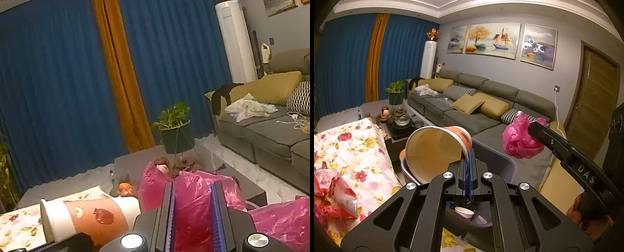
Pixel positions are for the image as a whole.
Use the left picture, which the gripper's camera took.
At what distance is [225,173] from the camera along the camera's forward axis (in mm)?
1298

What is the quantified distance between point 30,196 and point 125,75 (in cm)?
195.0

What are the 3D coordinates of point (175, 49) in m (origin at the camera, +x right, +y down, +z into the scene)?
(0.254, -0.998, 3.304)

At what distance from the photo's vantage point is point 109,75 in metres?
3.255

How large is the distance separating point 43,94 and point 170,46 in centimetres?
176.6

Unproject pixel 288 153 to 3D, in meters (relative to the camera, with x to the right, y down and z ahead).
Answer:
(0.837, 0.177, 1.498)

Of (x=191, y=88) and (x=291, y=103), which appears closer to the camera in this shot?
(x=291, y=103)

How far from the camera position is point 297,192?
151.8 centimetres

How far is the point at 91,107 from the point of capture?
128.98 inches

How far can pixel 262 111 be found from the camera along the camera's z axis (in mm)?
2199

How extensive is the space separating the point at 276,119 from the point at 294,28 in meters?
1.176

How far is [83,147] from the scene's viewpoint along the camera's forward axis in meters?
3.315

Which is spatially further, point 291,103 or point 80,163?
point 80,163

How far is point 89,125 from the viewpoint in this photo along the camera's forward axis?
10.814 feet

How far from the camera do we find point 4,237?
0.531 m

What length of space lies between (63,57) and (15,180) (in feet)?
5.658
